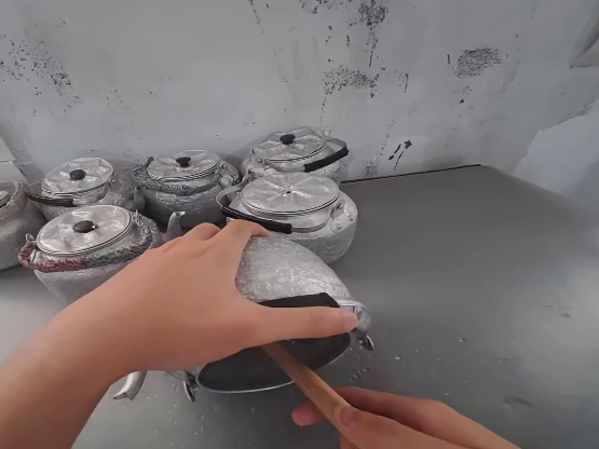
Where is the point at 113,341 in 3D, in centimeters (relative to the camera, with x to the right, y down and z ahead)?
(-7.5, 6.4, 12.4)

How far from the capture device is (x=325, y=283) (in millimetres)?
224

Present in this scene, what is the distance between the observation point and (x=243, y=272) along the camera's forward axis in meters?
0.204

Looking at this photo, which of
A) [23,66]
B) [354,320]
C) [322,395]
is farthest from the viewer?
[23,66]

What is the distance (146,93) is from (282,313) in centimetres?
45.0

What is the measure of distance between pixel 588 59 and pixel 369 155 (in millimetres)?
313

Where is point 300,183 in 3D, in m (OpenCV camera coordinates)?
(-0.002, -0.060, 0.385)

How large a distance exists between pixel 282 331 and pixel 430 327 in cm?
22.3

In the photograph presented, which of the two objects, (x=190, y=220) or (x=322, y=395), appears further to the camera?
(x=190, y=220)

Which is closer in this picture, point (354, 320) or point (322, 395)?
point (354, 320)

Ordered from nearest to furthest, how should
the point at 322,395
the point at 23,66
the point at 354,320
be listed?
the point at 354,320 < the point at 322,395 < the point at 23,66

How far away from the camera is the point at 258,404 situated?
0.262m

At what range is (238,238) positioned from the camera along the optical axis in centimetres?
21.2

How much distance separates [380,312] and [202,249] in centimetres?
22.9

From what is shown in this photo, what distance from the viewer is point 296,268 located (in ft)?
0.723

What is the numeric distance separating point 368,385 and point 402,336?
0.066m

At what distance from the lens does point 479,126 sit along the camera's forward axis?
0.649 m

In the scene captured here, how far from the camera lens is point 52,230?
0.310 meters

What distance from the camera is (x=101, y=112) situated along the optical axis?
1.433ft

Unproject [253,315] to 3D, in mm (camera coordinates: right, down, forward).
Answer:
(-22, 57, 158)

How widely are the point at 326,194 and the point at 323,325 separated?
0.217 meters

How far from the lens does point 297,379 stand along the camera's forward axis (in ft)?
0.769
